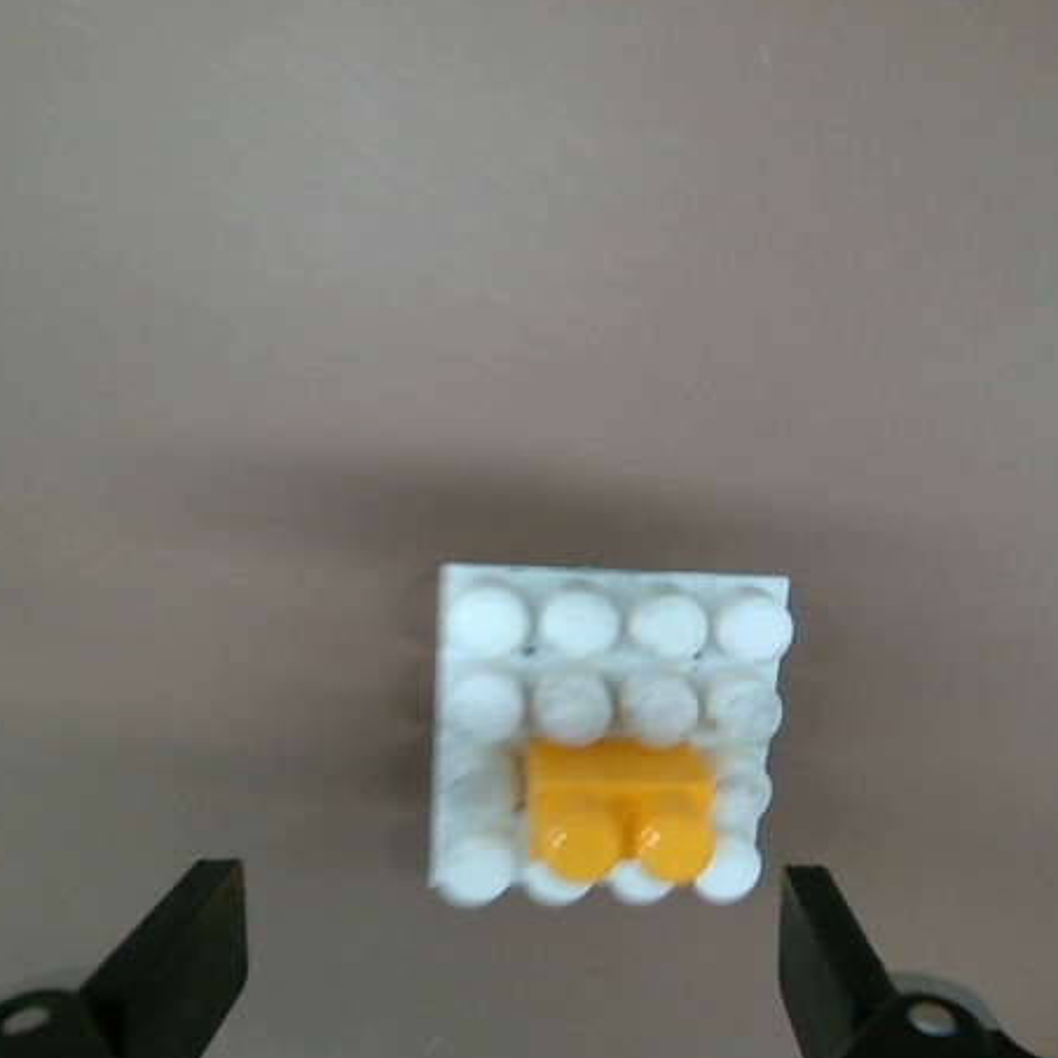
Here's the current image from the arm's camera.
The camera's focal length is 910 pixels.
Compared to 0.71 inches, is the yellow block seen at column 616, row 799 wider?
yes
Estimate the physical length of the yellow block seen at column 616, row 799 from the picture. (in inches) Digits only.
2.4
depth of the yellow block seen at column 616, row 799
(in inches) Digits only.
12.1
